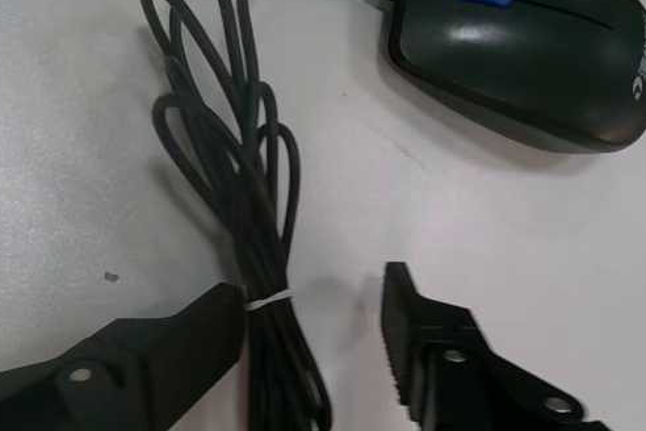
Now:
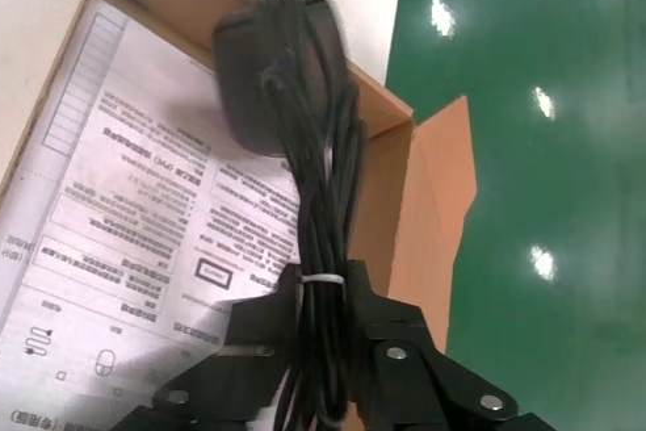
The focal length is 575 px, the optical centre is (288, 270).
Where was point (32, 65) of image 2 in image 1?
out of view
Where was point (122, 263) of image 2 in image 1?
out of view
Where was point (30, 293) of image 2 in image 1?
out of view
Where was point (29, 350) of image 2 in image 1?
out of view
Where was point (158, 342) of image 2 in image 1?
out of view
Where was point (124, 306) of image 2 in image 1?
out of view
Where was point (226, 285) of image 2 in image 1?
out of view
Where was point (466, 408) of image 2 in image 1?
on the gripper
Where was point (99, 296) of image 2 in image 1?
out of view
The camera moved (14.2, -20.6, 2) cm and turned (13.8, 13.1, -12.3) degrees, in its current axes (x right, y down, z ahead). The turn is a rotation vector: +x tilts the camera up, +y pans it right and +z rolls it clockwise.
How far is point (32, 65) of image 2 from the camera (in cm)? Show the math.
Same point in image 1: out of view, so can't triangulate
Depth ≈ 25.6 cm
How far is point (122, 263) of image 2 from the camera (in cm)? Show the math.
Same point in image 1: out of view, so can't triangulate
Depth ≈ 25.8 cm
